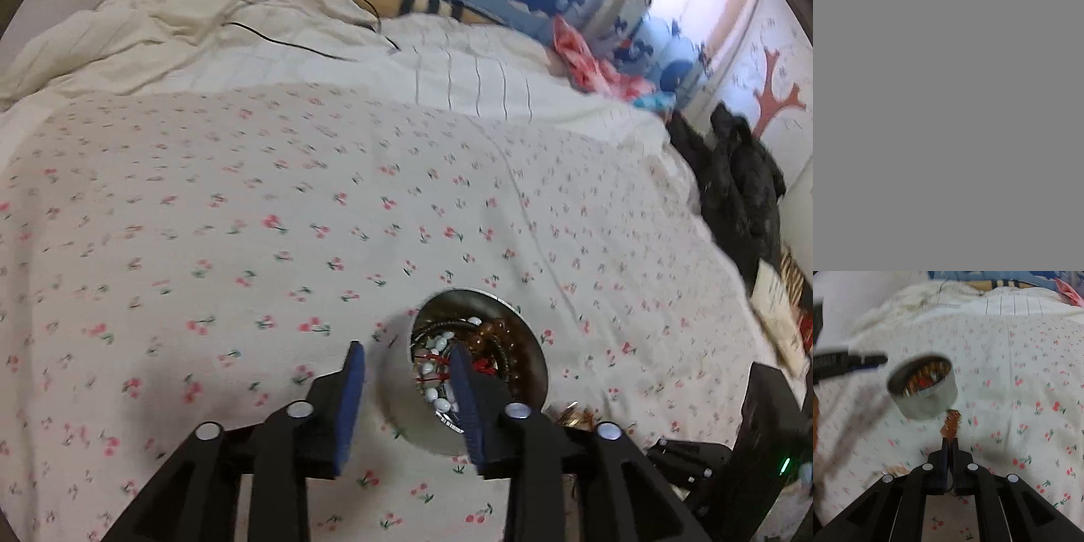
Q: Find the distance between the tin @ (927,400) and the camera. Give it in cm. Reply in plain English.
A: It's 14.9 cm away.
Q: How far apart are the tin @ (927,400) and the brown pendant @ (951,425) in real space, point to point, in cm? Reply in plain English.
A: Around 4.1 cm.
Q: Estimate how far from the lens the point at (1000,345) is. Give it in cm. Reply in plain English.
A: The camera is 21.5 cm from the point at (1000,345).
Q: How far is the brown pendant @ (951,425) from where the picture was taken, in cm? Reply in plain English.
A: Estimated at 14.6 cm.
